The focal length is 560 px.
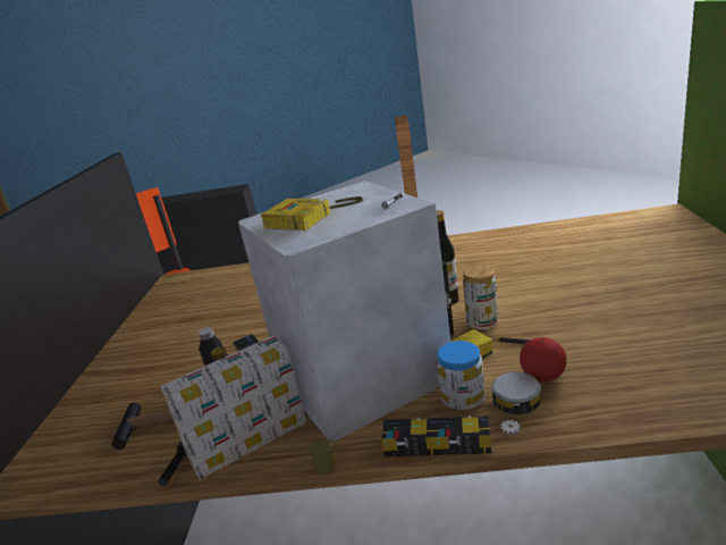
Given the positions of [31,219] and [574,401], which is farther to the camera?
[31,219]

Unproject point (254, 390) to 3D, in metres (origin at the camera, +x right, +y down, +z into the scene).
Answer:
(-0.187, 0.203, 0.962)

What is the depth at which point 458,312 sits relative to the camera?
1.31m

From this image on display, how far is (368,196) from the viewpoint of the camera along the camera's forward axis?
1.03 metres

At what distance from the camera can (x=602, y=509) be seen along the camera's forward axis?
5.290 ft

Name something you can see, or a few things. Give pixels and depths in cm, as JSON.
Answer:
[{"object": "bolt", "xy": [172, 464], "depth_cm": 97.1}, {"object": "box", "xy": [437, 436], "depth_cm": 90.2}, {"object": "cylinder", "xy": [322, 455], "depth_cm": 90.3}, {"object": "can", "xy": [516, 393], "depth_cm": 97.1}]

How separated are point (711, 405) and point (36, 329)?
1.32m

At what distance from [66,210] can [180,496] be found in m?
0.80

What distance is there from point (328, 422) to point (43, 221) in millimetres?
829

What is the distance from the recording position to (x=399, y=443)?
91.6 centimetres

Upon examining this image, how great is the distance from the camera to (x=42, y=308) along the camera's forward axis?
1.23 meters

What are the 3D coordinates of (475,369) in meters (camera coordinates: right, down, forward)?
(0.197, 0.169, 0.971)

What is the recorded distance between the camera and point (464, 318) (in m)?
1.29

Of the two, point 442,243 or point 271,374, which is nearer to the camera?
point 271,374

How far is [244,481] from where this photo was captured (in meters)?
0.93

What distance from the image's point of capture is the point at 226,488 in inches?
36.88

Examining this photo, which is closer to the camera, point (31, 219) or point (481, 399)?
point (481, 399)

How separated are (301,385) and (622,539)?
1.09m
